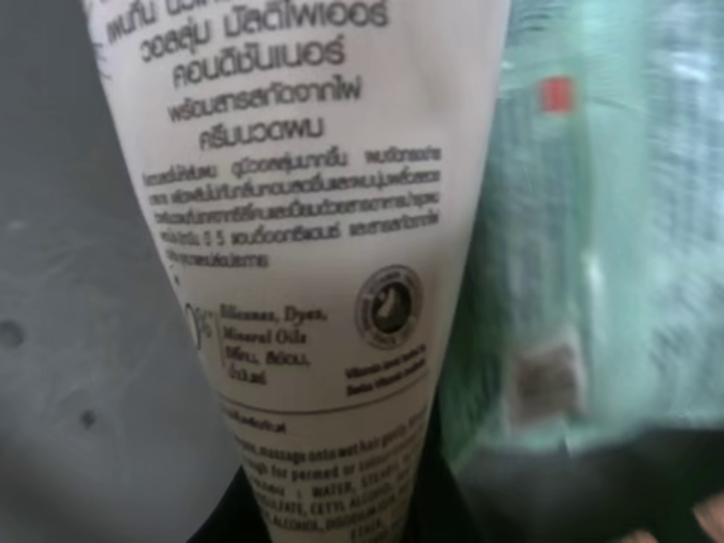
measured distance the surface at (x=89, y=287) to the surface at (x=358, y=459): 7.7 cm
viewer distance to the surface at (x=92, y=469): 12.3 cm
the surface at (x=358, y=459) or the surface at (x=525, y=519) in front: the surface at (x=358, y=459)
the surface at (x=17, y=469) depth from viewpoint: 12.2 cm
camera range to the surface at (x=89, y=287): 10.9 cm
